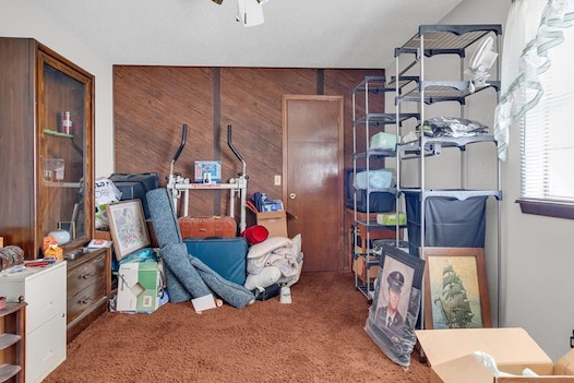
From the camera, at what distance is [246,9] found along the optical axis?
214 centimetres

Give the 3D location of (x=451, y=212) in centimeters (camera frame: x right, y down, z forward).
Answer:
(100, 13, 224)

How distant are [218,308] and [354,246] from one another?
4.93ft

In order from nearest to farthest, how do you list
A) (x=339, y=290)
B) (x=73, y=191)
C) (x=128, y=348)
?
1. (x=128, y=348)
2. (x=73, y=191)
3. (x=339, y=290)

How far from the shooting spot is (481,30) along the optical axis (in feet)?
7.04

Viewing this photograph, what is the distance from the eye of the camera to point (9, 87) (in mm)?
1982

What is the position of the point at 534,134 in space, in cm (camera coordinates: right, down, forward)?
(128, -29, 195)

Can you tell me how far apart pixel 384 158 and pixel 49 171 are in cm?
315

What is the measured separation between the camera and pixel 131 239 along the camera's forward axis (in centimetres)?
319

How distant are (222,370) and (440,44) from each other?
2.54m

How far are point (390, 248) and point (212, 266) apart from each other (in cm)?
157

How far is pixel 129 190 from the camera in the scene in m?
3.42

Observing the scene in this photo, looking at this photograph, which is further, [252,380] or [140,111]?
[140,111]

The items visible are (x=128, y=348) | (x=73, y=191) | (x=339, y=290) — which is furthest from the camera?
(x=339, y=290)

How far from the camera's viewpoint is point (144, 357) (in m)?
2.04

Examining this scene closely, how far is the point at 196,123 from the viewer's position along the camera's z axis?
153 inches

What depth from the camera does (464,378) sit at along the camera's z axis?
3.33ft

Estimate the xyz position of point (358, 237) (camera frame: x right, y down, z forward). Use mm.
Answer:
(668, 434, 3430)

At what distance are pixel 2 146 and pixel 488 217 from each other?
291cm

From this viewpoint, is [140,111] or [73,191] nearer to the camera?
[73,191]

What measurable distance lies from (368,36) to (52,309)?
3.01 meters

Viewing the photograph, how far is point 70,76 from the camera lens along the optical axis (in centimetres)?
239

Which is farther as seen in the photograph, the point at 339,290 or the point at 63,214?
the point at 339,290
